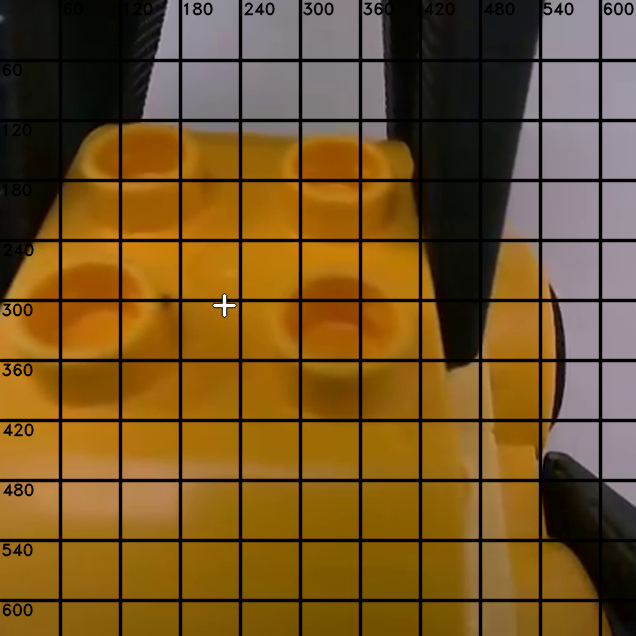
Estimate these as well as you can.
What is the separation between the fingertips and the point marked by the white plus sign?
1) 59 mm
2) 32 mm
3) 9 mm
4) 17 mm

1)

